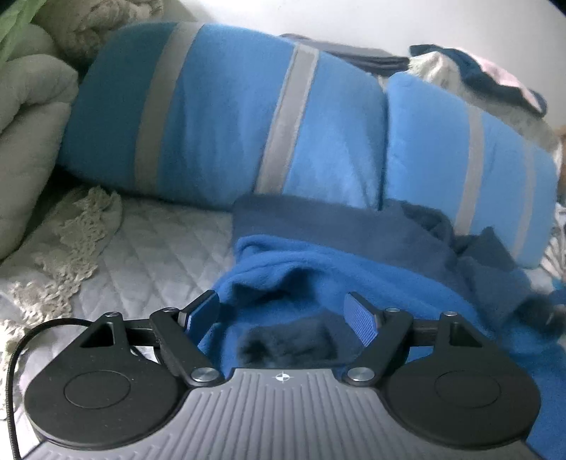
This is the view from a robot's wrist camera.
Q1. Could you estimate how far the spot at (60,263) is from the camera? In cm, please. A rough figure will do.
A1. ~22cm

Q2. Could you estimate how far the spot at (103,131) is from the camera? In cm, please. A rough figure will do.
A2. ~31cm

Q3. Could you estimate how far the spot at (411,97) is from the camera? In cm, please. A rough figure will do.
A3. ~39cm

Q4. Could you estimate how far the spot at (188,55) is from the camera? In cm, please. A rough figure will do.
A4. ~32cm

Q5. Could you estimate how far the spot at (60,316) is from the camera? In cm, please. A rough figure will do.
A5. ~17cm

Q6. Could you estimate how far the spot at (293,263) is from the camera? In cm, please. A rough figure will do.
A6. ~21cm

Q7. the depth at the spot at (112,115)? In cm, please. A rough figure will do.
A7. ~31cm

